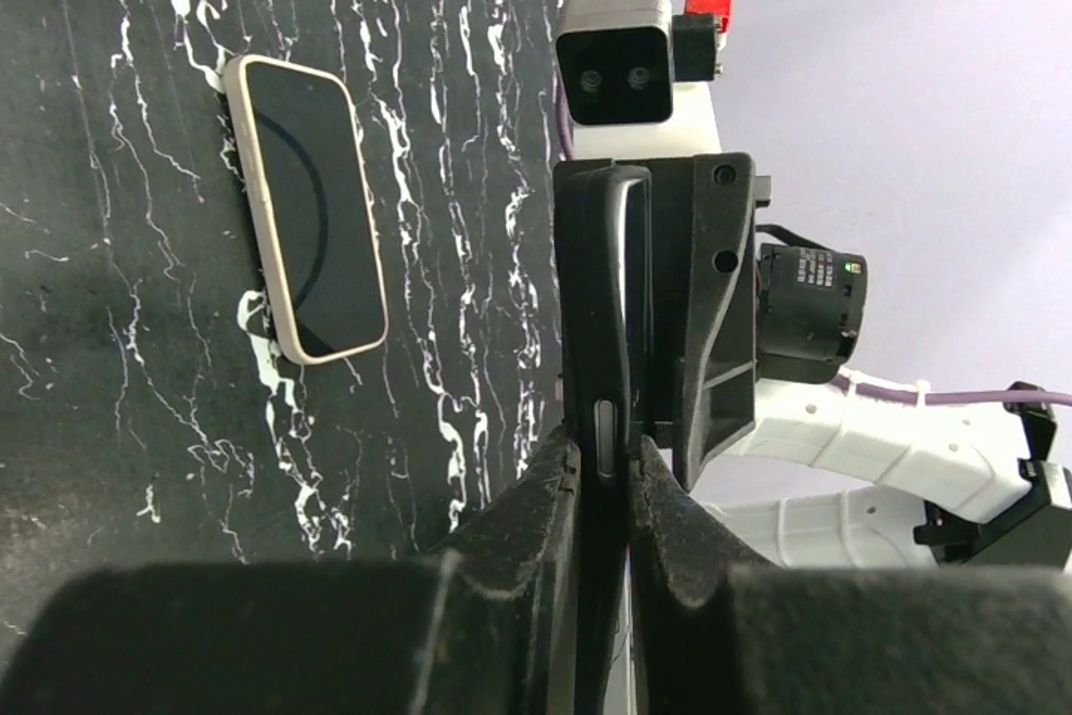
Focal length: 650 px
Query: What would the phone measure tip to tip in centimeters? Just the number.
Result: 15.2
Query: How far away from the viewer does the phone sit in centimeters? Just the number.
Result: 32.3
